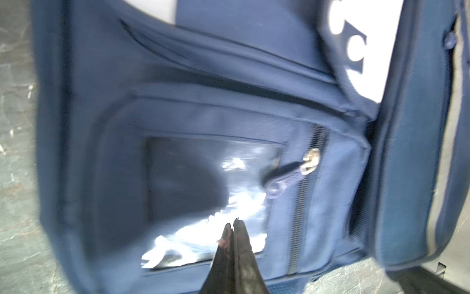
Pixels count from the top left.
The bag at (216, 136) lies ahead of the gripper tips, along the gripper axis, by 29 millimeters.
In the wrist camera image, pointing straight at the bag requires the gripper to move up.
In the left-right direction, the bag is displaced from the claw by 10 millimeters to the left.
